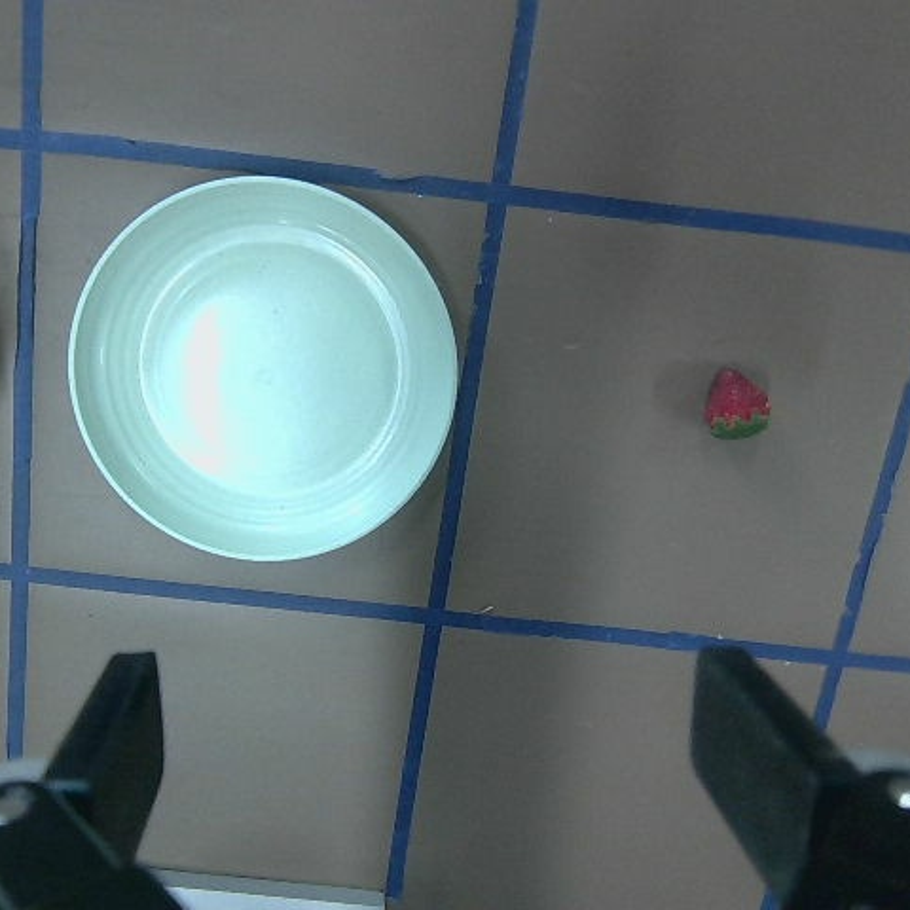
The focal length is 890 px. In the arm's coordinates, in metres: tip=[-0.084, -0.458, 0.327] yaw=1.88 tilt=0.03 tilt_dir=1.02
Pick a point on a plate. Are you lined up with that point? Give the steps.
Plate: pixel (262, 364)
Spot straight below the gripper: (384, 388)
Offset right in the picture ≈ -0.063 m
Offset up in the picture ≈ 0.013 m
Picture right, in the arm's axes = (cos(yaw), sin(yaw)) = (cos(1.88), sin(1.88)) = (-0.304, 0.953)
Picture up, in the arm's axes = (-sin(yaw), cos(yaw)) = (-0.953, -0.304)
Move = offset right × picture right + offset up × picture up = -0.063 × (-0.304, 0.953) + 0.013 × (-0.953, -0.304) = (0.007, -0.064) m
New position = tip + move = (-0.084, -0.458) + (0.007, -0.064) = (-0.077, -0.522) m
Length of the move = √(0.007² + (-0.064)²) = 0.064 m
Lined up (within 0.02 m)? 0.064 ≥ 0.02, so no
